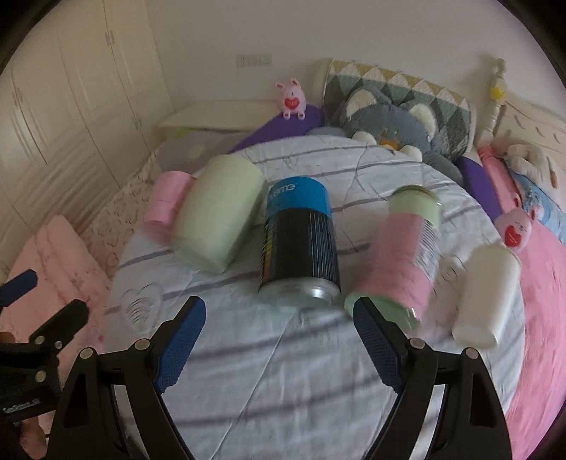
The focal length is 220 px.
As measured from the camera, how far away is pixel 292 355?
16.4cm

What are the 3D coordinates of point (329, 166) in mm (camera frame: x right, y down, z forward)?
(75, -113, 304)

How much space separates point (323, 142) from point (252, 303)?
0.298m

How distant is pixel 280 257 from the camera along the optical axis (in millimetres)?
158

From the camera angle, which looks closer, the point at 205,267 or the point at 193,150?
the point at 205,267

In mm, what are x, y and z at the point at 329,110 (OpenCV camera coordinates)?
(223, -584, 817)

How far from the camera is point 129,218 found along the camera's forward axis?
0.925 meters

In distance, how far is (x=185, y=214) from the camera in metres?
0.188

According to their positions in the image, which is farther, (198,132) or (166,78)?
(166,78)

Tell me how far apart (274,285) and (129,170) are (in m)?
1.912

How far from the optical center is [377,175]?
29.0 cm

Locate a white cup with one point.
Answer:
(487,293)

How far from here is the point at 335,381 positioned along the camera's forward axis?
0.481 feet

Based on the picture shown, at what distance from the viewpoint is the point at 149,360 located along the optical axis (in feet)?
0.211

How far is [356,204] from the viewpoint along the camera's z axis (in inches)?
10.14

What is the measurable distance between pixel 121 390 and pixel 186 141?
1141mm

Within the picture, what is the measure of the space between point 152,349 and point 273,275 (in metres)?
0.098

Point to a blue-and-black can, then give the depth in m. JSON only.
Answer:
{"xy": [299, 243], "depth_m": 0.160}

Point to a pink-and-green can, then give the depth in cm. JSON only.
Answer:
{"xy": [406, 258], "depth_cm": 13.9}

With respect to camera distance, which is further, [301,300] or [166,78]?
[166,78]
